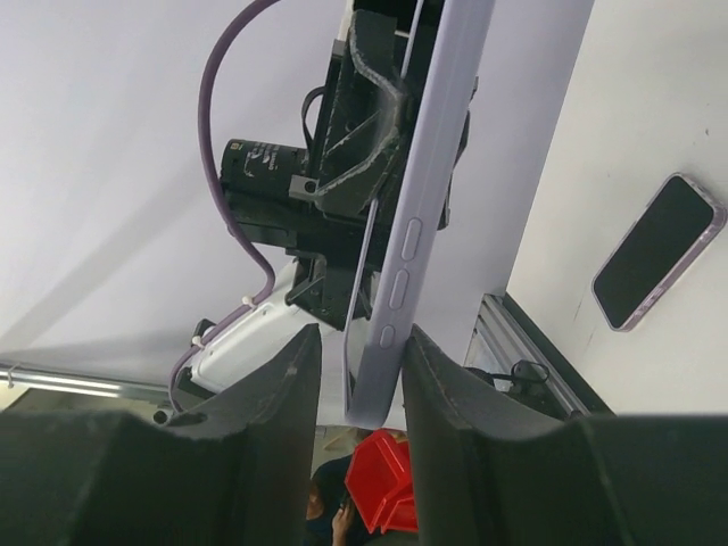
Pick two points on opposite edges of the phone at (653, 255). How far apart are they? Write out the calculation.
True size: about 15.0 cm
Edges: (605, 319), (705, 190)
Size in pixels = sqrt((705 - 605)^2 + (319 - 190)^2) = 163 px
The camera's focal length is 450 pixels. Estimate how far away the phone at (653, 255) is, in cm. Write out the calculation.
Depth = focal length * true size / size in pixels = 450 * 15.0 / 163 = 41.4 cm
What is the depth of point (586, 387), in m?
0.493
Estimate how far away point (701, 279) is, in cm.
36.1
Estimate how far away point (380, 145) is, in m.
0.156
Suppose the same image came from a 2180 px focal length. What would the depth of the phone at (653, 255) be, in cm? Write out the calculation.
Depth = focal length * true size / size in pixels = 2180 * 15.0 / 163 = 200.6 cm
